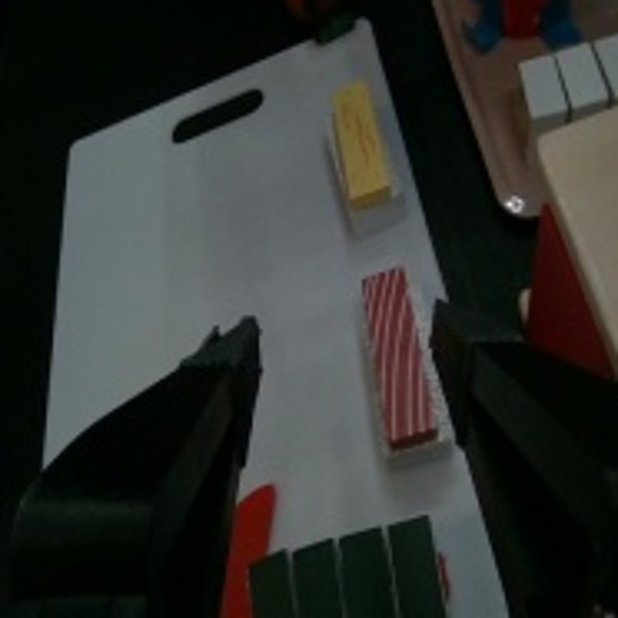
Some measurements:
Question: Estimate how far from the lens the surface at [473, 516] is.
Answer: 26.6 cm.

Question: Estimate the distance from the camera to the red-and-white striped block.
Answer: 27.9 cm.

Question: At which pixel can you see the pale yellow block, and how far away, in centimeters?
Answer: [363, 147], 33.8 cm

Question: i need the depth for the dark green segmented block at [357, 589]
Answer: 23.5 cm.

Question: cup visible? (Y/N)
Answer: N.

